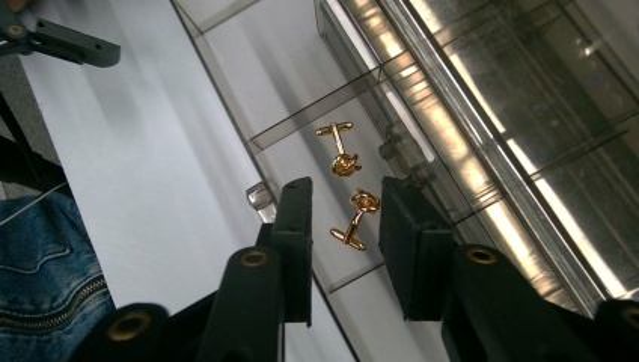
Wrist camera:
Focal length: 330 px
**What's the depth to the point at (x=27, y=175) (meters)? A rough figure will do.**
About 0.46 m

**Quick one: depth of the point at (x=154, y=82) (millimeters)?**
About 244 mm

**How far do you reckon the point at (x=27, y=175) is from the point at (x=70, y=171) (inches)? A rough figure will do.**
About 12 in

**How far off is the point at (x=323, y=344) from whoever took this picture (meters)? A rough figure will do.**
About 0.21 m

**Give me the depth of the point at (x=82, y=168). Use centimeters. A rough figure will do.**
About 24 cm

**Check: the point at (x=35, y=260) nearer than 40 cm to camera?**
Yes

